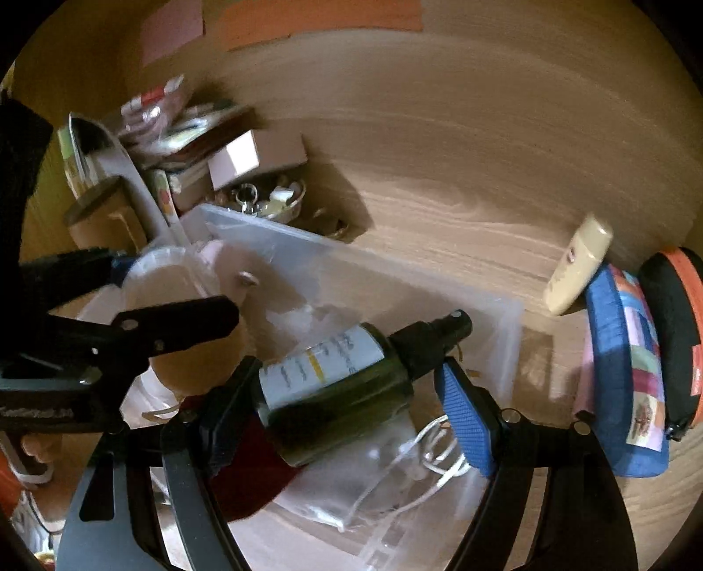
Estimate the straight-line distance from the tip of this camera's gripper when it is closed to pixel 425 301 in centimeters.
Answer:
6.1

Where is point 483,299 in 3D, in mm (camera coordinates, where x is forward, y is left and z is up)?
(132, -73, -4)

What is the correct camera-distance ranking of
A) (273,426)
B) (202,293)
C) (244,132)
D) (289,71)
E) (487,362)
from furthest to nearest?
1. (244,132)
2. (289,71)
3. (487,362)
4. (202,293)
5. (273,426)

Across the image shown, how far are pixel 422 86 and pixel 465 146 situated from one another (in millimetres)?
63

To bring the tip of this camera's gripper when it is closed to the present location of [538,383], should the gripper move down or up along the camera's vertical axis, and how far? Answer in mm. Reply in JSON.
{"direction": "down", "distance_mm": 36}

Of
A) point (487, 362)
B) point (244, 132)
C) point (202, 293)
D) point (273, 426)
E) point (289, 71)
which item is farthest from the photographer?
point (244, 132)

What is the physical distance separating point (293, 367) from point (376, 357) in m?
0.029

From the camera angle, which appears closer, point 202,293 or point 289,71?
point 202,293

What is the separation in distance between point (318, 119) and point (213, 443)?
267mm

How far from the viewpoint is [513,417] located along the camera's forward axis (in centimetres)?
6.8

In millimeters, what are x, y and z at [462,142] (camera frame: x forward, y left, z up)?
(190, -97, 127)

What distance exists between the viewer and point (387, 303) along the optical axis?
0.577 feet

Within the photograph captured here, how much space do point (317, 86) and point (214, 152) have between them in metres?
0.123

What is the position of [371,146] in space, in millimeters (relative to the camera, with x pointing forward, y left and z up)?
(228, -22, 136)

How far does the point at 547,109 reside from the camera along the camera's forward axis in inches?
5.17

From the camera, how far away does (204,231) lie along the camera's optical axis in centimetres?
22.5

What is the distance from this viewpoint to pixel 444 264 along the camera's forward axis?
25.8cm

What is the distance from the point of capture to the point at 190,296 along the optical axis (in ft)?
0.389

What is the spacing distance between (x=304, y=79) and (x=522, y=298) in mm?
297

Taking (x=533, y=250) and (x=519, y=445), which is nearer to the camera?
(x=519, y=445)

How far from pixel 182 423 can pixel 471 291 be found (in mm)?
141

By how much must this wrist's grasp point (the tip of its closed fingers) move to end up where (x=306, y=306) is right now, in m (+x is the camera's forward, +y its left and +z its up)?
(0.090, 0.034, 0.024)

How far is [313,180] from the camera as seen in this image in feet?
0.908

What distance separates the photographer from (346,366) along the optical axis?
0.089 meters

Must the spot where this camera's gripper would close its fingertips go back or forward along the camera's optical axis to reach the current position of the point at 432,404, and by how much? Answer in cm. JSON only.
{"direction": "forward", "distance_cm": 3.6}

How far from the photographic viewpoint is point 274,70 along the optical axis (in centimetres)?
19.6

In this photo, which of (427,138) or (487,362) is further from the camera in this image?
(427,138)
